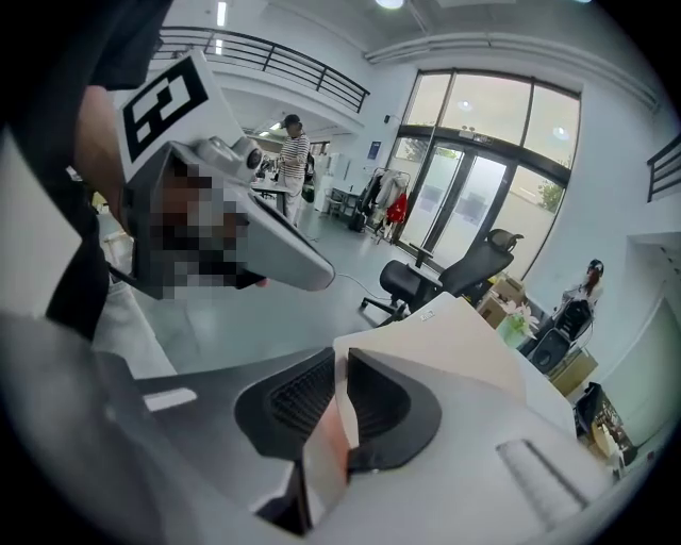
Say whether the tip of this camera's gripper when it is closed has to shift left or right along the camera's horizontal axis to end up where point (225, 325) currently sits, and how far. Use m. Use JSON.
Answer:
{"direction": "left", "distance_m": 0.797}

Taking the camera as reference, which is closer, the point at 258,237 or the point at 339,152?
the point at 258,237

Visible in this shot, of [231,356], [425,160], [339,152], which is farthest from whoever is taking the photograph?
[339,152]

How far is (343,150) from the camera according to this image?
393.2 centimetres

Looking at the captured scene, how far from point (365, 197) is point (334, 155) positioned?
156.3 cm

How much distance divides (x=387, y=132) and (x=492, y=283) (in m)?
3.593

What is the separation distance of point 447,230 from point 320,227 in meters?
2.422

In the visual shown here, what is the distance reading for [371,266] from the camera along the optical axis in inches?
87.91

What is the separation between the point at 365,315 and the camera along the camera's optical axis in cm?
140.0

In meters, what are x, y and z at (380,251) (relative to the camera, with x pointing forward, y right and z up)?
(2.819, 0.667, 0.312)

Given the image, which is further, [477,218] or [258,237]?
[477,218]

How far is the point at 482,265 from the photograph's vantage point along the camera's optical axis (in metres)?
0.829

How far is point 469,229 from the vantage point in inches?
91.87

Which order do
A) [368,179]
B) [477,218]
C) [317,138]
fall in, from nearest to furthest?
[477,218] < [368,179] < [317,138]

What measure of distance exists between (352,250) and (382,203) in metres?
1.247

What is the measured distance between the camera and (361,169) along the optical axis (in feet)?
11.677

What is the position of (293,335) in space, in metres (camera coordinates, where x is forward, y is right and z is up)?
(1.035, -0.347, -0.464)

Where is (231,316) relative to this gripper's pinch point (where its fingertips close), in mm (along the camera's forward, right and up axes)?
(873, -790, -287)

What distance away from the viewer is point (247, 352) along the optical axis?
827 millimetres

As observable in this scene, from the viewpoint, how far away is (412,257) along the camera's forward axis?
3166mm

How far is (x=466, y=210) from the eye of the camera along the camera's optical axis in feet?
7.601

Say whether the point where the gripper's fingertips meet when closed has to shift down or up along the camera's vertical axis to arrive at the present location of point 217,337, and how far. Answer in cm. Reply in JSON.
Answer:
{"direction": "down", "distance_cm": 38.7}

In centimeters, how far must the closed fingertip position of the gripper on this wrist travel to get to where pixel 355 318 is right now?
129.2

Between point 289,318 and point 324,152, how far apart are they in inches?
221.28

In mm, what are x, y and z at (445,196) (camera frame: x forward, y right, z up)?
(2537, 1901, 1356)

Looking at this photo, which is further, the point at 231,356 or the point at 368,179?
the point at 368,179

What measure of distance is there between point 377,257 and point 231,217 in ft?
8.423
